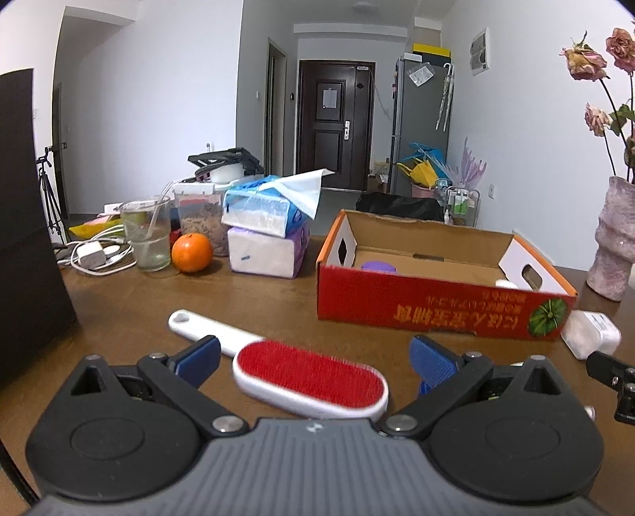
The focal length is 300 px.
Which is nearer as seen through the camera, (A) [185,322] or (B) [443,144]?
(A) [185,322]

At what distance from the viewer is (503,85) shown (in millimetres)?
1286

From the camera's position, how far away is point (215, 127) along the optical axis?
2394 millimetres

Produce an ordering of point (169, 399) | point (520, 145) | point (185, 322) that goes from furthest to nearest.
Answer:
point (520, 145), point (185, 322), point (169, 399)

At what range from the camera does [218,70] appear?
2.156 m

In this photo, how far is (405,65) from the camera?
7.562ft

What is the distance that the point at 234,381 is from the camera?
9.54 inches

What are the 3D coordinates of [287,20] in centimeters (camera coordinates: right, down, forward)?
(-40.2, -339.8, 308.3)

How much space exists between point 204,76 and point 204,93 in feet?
0.566

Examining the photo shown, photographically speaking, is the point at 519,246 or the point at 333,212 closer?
the point at 519,246

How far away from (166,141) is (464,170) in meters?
2.734

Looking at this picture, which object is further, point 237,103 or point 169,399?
point 237,103

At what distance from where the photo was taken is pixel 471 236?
18.58 inches

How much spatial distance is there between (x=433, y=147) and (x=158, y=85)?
281.4cm

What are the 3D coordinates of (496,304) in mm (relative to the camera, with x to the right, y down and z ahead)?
(198, 43, 281)

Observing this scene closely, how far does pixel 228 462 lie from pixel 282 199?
13.81 inches

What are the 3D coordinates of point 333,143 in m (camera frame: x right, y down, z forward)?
(0.272, -1.877, 4.340)

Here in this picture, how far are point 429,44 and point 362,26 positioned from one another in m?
1.266

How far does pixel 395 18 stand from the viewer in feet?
9.321

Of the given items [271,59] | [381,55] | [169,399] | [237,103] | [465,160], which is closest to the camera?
[169,399]

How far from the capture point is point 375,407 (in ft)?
0.638

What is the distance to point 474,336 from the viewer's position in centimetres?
30.6

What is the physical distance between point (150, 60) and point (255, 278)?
3.142 metres
